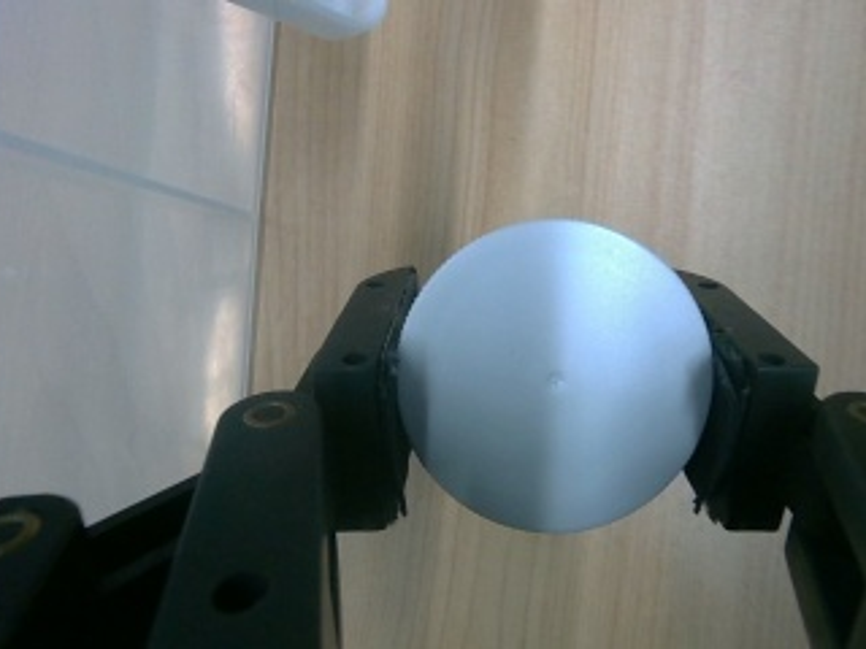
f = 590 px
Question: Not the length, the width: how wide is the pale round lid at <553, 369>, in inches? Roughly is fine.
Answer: 2

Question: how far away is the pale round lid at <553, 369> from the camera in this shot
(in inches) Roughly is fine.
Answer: 3

